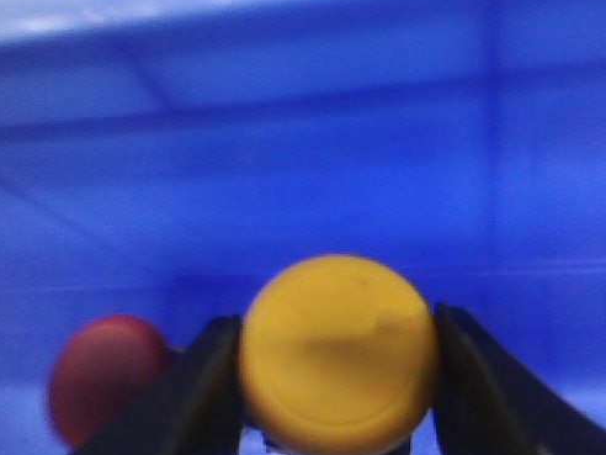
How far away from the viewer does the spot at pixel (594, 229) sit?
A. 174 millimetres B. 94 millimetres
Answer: A
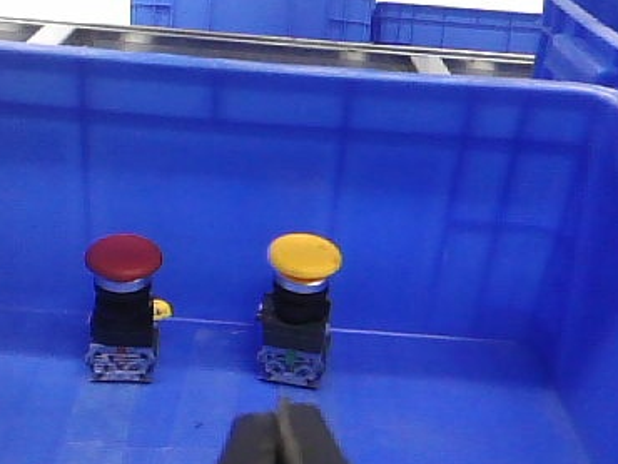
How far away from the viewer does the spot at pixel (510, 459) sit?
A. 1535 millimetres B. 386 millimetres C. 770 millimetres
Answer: B
